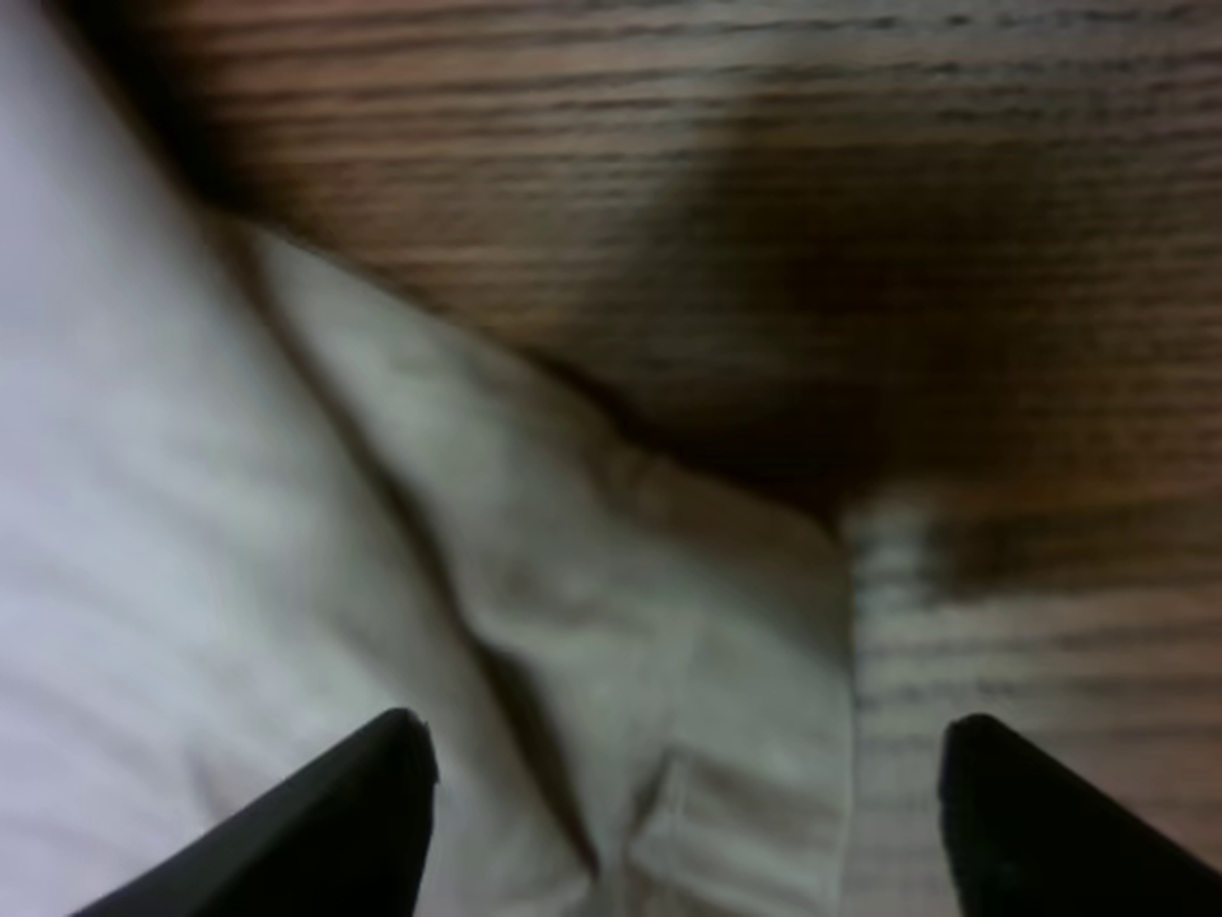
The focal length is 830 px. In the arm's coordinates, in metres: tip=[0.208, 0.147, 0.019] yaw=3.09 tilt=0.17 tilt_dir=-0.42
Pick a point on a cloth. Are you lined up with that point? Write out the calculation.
Cloth: pixel (260, 513)
Going straight down, the gripper lands at: (711, 639)
Offset right in the image ≈ -0.064 m
Offset up in the image ≈ 0.017 m
Image right, in the arm's axes = (cos(yaw), sin(yaw)) = (cos(3.09), sin(3.09)) = (-0.999, 0.052)
Image up, in the arm's axes = (-sin(yaw), cos(yaw)) = (-0.052, -0.999)
Move = offset right × image right + offset up × image up = -0.064 × (-0.999, 0.052) + 0.017 × (-0.052, -0.999) = (0.063, -0.020) m
New position = tip + move = (0.208, 0.147) + (0.063, -0.020) = (0.271, 0.127) m
Distance to move = √(0.063² + (-0.020)²) = 0.066 m
Lined up (within 0.02 m)? 0.066 ≥ 0.02, so no
